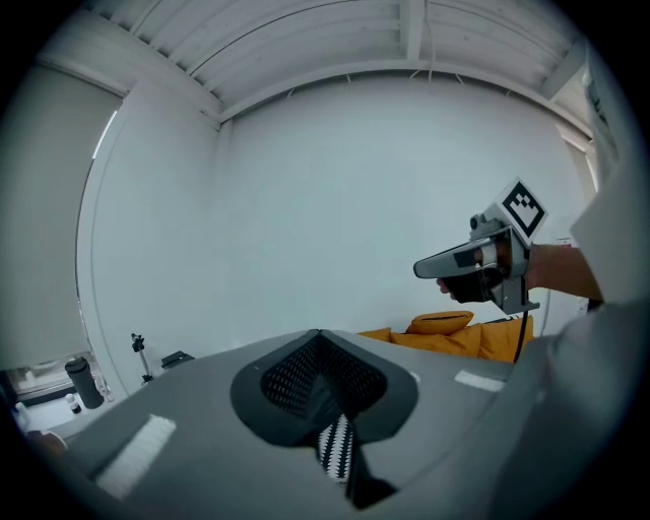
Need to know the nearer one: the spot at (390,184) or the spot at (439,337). The spot at (439,337) is nearer the lens.
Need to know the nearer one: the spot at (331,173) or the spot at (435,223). The spot at (435,223) is nearer the lens.
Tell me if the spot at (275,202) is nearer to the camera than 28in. No.
